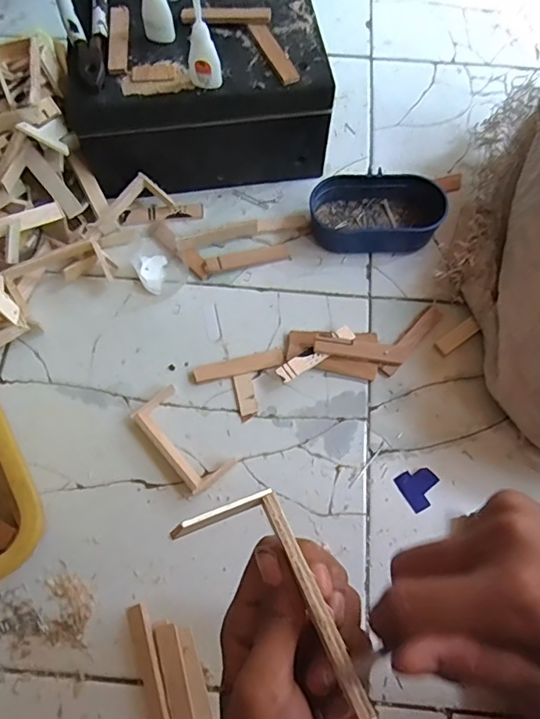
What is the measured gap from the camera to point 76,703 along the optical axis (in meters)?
0.429

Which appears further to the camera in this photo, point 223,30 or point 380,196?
point 380,196

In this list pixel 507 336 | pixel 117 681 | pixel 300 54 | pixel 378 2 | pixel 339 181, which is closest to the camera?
pixel 117 681

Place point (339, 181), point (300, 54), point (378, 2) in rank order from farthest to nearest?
1. point (378, 2)
2. point (339, 181)
3. point (300, 54)

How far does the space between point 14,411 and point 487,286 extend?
523mm

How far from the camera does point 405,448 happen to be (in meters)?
0.519

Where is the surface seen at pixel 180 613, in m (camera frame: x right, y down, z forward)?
(-0.080, 0.227, 0.451)

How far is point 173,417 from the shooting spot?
52.8 centimetres

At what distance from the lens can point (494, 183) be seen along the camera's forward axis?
59.6 centimetres

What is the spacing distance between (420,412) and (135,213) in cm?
40.7

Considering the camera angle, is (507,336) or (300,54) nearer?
(507,336)

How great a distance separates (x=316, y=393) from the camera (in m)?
0.540

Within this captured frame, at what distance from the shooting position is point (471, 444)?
0.521 meters

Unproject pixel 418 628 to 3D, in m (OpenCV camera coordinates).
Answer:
(0.059, 0.107, 0.200)

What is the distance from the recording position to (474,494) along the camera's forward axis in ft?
1.646

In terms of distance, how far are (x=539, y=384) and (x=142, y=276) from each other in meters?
0.426

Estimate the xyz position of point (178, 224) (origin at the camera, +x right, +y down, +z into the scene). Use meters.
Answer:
(-0.111, -0.164, 0.610)

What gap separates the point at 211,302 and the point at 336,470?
0.231 metres

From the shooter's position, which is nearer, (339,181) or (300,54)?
(300,54)

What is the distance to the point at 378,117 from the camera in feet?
2.260

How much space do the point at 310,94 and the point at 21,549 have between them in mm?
498

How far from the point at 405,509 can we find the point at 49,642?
1.139 feet

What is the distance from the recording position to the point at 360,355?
53.7 cm
